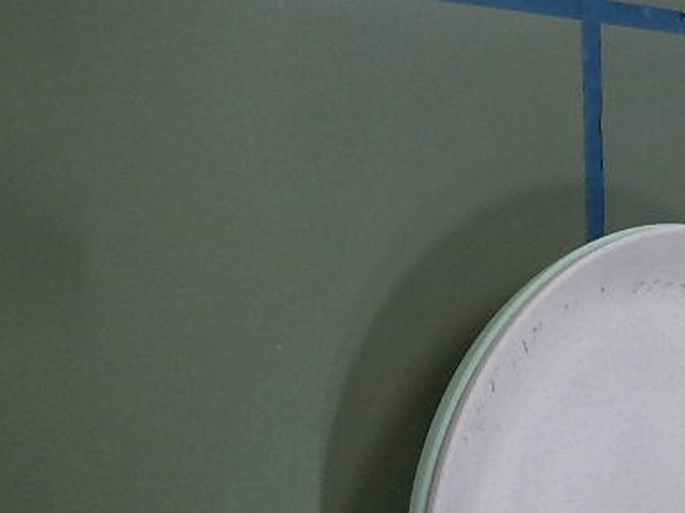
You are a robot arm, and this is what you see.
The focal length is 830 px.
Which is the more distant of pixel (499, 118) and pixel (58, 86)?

pixel (499, 118)

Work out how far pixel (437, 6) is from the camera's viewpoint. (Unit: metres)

0.297 m

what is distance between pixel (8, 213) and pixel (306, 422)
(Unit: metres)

0.113 m

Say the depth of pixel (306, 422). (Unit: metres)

0.278 m

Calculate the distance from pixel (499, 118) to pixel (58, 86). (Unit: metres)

0.157 m

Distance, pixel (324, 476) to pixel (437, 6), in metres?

0.170 m

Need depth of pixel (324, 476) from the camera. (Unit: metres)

0.281 m

